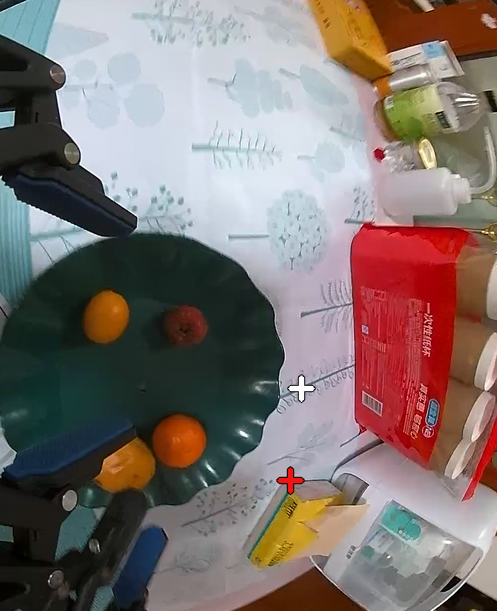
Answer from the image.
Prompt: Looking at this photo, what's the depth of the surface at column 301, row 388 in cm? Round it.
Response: About 33 centimetres

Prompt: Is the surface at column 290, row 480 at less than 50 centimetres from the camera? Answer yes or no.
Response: Yes

